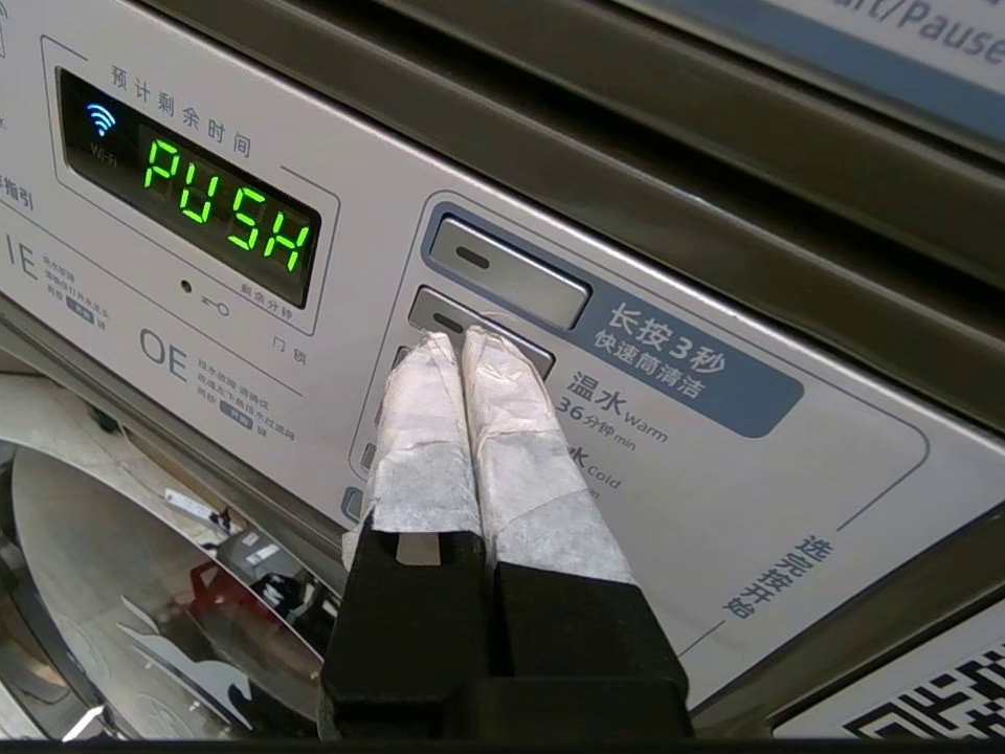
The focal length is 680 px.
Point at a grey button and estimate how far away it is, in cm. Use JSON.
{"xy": [477, 258], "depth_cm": 11.8}
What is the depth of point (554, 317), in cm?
11.8
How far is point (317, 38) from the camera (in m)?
0.108
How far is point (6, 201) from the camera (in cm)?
17.7
